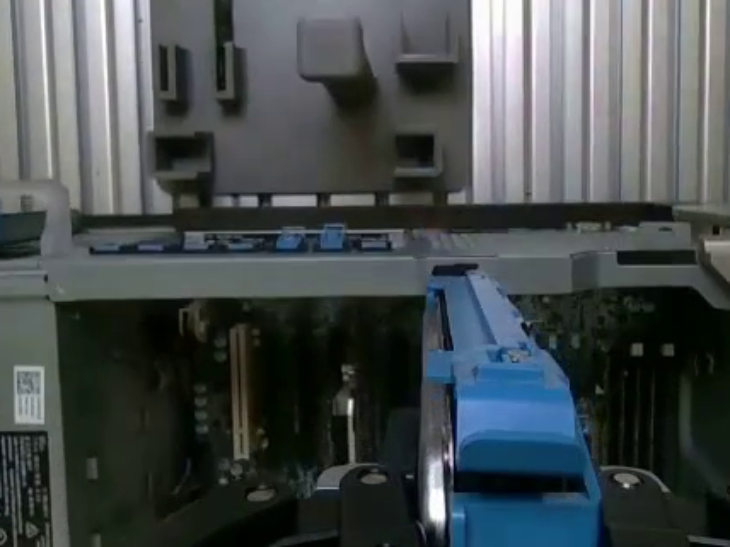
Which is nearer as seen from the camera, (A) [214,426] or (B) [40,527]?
(B) [40,527]

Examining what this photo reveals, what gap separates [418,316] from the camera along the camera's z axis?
1.435 ft

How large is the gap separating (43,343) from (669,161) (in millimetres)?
383

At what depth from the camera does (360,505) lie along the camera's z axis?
0.359 feet

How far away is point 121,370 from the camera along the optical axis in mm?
369

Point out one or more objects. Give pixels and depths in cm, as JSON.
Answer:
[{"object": "disk", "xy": [510, 440], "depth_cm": 10.2}]

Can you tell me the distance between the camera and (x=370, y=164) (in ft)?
1.46

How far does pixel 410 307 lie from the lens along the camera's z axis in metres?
0.44

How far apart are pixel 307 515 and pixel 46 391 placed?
23.1cm

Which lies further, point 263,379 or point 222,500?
point 263,379

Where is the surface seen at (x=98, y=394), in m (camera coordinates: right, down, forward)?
(-0.128, 0.058, 0.341)

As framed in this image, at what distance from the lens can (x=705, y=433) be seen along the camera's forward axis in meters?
0.41

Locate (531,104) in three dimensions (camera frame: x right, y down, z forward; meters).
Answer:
(0.111, -0.113, 0.438)

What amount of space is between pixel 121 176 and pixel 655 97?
1.187 ft

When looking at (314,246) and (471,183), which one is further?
(471,183)

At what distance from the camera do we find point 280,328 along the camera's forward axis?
0.45 meters

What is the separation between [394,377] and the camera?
442mm

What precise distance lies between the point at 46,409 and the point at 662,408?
35.8 centimetres
